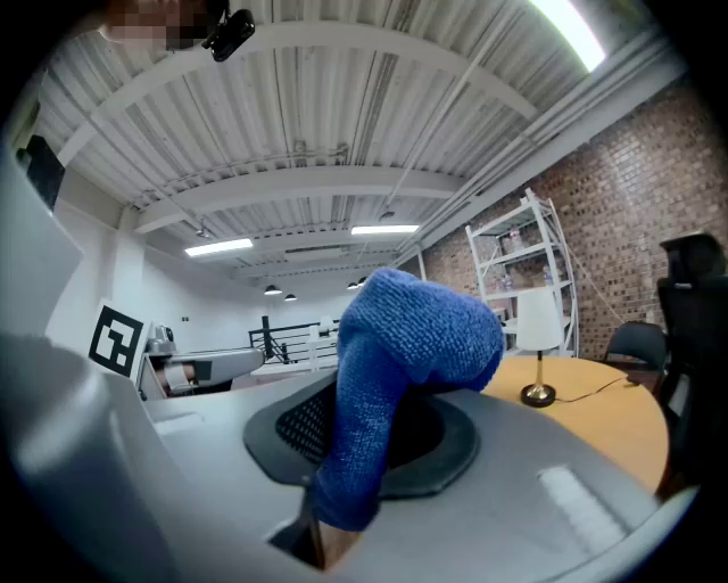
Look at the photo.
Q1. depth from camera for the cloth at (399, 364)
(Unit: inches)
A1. 2.6 inches.

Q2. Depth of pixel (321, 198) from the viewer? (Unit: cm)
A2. 253.8 centimeters.

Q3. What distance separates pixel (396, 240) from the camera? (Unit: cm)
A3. 423.5 centimeters.

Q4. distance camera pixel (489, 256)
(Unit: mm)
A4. 2447 millimeters.

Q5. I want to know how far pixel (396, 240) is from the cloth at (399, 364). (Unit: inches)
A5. 173.2 inches.

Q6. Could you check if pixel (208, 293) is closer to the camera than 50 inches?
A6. Nope.

